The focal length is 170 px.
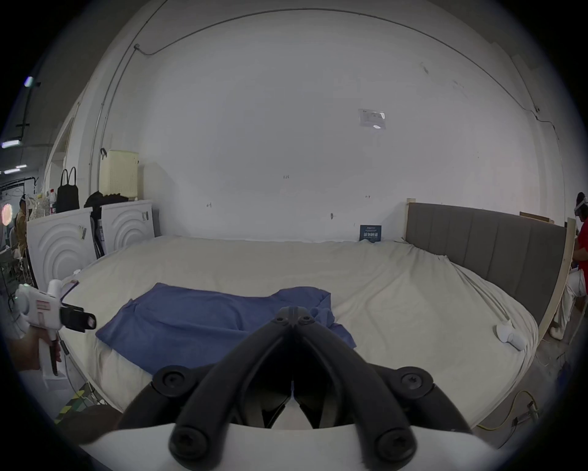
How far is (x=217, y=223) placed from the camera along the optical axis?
4.451 feet

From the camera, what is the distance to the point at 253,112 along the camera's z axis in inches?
45.51

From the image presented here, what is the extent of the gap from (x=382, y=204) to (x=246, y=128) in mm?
1234

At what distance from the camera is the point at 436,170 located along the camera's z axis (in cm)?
112.2

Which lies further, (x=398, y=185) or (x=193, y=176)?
(x=193, y=176)

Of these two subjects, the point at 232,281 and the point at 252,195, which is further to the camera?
the point at 252,195

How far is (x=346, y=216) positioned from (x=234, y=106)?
1.31 meters

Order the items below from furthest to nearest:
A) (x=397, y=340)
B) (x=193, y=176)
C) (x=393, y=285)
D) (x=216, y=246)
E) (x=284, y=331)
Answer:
(x=193, y=176)
(x=216, y=246)
(x=393, y=285)
(x=397, y=340)
(x=284, y=331)

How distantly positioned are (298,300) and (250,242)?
2.573 feet

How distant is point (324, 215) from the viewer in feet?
4.21

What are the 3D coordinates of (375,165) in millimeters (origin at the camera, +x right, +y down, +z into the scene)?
(624, -539, 1180)

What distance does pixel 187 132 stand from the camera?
3.987 feet

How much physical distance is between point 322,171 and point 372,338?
1.14 meters

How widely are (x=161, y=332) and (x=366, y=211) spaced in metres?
1.36

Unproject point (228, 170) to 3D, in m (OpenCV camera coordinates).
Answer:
(-0.524, -0.524, 1.265)

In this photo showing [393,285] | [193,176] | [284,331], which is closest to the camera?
[284,331]

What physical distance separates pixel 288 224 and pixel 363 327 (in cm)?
101.7

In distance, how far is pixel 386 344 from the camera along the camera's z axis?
306mm

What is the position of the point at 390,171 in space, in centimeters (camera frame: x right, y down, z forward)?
(75.6, -50.4, 117.7)

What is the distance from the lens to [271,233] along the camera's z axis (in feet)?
4.39

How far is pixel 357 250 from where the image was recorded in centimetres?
98.2

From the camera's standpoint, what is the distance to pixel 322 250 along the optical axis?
98.0cm

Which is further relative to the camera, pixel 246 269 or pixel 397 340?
pixel 246 269
